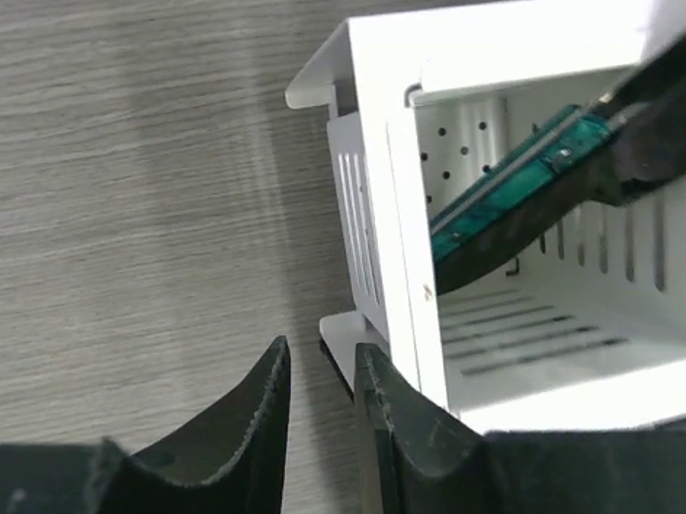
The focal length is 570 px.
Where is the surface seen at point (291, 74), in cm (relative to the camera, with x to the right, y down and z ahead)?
(-2.1, -7.5, 23.9)

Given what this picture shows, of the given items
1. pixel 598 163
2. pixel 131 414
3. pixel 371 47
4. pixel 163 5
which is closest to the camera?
pixel 371 47

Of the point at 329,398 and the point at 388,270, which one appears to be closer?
the point at 388,270

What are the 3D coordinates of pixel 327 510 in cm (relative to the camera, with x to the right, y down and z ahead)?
(-0.8, 12.4, 27.3)

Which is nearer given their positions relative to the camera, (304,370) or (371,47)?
(371,47)

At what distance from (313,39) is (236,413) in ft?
0.609

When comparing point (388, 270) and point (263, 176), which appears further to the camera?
point (263, 176)

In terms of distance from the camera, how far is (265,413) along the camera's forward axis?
9.6 cm

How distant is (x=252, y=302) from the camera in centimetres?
25.1

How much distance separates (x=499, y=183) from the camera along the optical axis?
0.569 feet

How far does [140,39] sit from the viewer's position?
0.226 metres

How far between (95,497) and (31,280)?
0.230m

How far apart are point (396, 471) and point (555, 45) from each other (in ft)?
0.336

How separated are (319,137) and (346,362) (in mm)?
96

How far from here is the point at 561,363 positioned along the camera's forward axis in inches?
6.28

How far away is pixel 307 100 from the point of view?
24.1 cm

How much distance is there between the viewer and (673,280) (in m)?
0.162

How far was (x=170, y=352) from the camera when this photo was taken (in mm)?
247

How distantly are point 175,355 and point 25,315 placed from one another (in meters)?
0.063

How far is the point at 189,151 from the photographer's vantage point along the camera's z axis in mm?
236

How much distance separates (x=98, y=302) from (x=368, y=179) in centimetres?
15.6

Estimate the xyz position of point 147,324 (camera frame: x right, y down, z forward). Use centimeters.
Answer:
(-8.4, 2.9, 24.3)

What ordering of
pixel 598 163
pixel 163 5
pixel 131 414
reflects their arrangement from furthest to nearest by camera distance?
pixel 131 414
pixel 163 5
pixel 598 163
